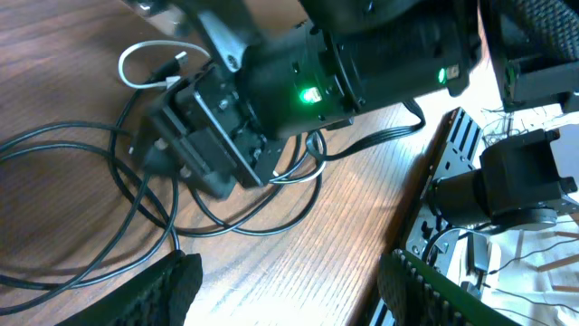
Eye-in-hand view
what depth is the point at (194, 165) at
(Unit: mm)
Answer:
About 151 millimetres
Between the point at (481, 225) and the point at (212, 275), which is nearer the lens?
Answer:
The point at (212, 275)
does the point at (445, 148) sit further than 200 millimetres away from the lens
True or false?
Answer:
True
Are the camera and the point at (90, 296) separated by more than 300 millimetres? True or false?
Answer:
False
